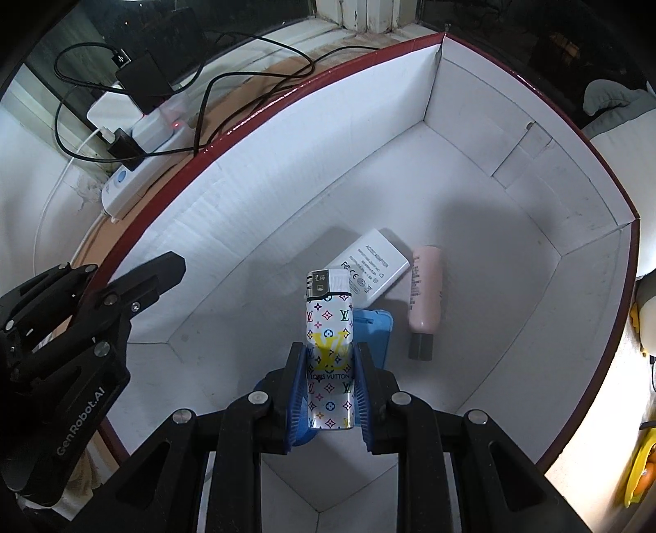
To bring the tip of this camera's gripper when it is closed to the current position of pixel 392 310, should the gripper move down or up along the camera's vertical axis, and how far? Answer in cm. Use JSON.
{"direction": "up", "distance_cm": 1.9}

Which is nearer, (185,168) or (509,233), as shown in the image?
(185,168)

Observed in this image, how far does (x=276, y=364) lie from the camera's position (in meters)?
0.160

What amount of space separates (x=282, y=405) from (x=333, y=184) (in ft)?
0.517

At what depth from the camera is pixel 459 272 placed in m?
0.163

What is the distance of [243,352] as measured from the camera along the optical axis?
6.43 inches

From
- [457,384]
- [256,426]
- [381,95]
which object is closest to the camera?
[256,426]

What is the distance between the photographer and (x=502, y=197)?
170 millimetres

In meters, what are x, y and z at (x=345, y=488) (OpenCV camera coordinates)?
(0.012, 0.148, 0.140)

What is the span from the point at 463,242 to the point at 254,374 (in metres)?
0.176

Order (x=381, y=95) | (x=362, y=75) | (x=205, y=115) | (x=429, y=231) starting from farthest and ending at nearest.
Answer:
(x=205, y=115) > (x=429, y=231) > (x=381, y=95) > (x=362, y=75)

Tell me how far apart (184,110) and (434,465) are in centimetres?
31.6

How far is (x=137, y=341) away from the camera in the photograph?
133 mm

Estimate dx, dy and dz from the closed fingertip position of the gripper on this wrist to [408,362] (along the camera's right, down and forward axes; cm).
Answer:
(5.1, 1.4, 2.5)

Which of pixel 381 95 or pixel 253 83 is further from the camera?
pixel 253 83

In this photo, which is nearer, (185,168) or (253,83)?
(185,168)

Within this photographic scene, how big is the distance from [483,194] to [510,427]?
0.626 ft

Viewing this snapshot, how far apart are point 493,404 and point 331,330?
13.9 centimetres

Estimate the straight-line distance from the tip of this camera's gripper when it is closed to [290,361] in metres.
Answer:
0.035

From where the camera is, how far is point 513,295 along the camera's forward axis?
6.14 inches

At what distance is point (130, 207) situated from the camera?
0.197m

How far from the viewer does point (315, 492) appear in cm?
14.0

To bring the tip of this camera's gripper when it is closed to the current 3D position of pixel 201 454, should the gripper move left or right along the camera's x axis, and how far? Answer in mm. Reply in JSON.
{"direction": "left", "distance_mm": 41}

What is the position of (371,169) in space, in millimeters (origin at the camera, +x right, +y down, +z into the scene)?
(33, -90, 181)

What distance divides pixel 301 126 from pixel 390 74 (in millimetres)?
67

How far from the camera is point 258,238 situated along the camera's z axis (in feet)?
0.546

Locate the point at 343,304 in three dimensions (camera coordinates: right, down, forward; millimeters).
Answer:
(7, 10, 121)
